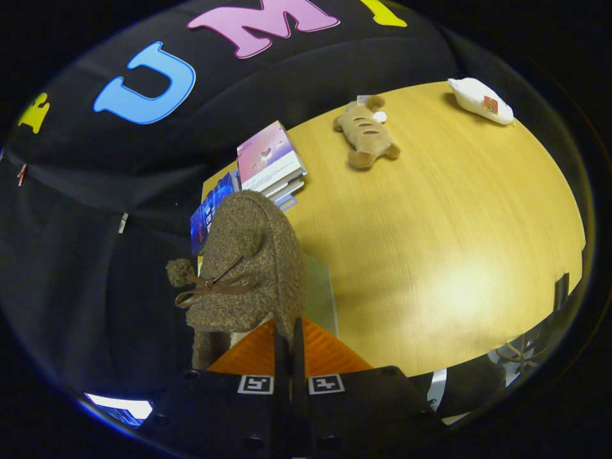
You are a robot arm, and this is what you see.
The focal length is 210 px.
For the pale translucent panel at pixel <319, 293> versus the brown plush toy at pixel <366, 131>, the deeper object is the brown plush toy.
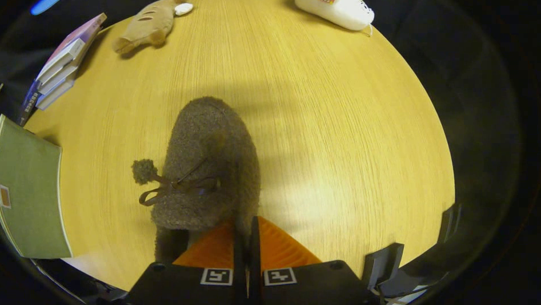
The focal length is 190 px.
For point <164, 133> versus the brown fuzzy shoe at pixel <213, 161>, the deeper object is point <164, 133>.
